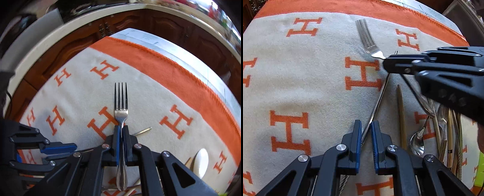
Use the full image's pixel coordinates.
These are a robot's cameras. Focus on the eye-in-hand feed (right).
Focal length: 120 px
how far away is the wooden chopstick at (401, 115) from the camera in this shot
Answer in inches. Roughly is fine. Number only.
6
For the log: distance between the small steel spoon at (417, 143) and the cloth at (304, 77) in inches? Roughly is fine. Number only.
6
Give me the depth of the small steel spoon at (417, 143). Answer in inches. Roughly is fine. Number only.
5
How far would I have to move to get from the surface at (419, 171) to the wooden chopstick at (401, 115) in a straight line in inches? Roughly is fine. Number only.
3
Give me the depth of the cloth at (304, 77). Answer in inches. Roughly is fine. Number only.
5
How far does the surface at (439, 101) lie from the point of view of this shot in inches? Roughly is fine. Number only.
3
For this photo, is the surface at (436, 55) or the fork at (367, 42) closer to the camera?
surface at (436, 55)
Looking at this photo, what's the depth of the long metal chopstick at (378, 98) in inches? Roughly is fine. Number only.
6
